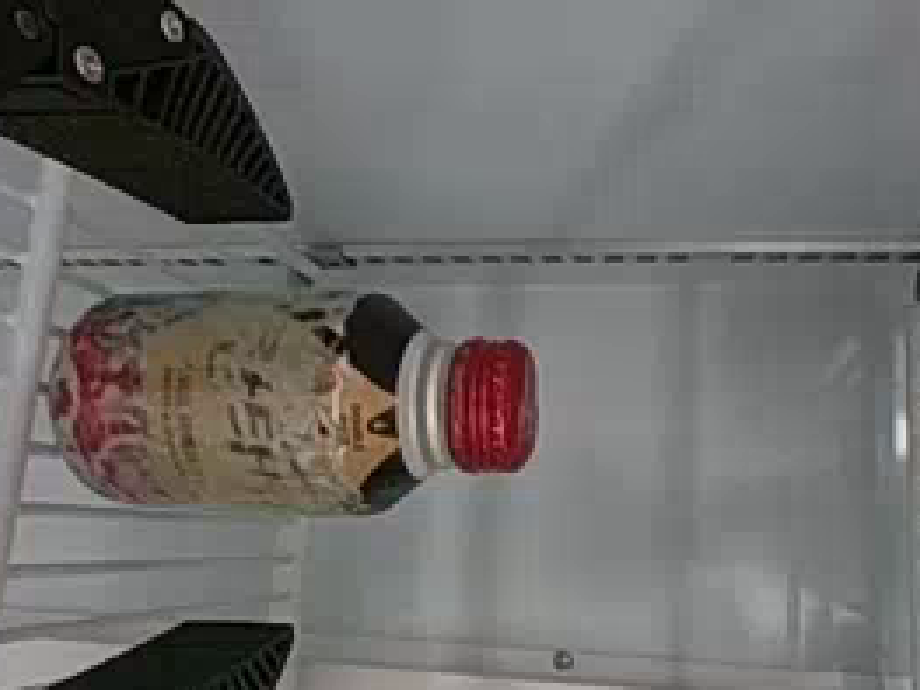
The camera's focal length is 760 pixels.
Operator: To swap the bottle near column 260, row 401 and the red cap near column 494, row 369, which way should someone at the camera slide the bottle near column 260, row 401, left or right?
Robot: right
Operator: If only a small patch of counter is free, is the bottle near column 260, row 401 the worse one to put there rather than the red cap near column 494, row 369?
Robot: yes
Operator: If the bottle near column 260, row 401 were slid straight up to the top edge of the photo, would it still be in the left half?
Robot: yes
